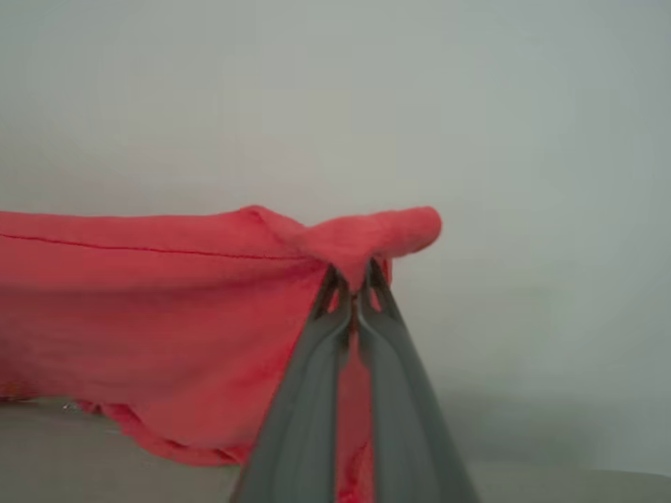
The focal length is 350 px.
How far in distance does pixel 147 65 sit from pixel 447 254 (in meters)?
0.262

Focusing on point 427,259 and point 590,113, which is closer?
point 590,113

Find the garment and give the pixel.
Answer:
(114, 308)

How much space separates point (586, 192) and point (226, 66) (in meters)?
0.269

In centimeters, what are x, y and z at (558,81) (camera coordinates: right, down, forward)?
(13.9, -10.7, 20.4)

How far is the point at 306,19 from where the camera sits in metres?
0.206

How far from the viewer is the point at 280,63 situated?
0.728 feet

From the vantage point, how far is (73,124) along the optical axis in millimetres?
264

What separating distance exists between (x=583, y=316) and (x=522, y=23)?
253 millimetres

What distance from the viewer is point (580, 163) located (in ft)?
0.753

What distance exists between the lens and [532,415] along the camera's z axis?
39.1 centimetres

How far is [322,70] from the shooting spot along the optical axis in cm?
22.1

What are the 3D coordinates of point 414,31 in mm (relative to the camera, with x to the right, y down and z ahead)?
(48, -133, 201)

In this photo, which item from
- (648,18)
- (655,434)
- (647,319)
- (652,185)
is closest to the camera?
(648,18)

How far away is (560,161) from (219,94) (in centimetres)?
24.2

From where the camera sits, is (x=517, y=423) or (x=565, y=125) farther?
(x=517, y=423)

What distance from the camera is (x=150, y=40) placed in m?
0.225

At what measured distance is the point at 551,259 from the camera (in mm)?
274
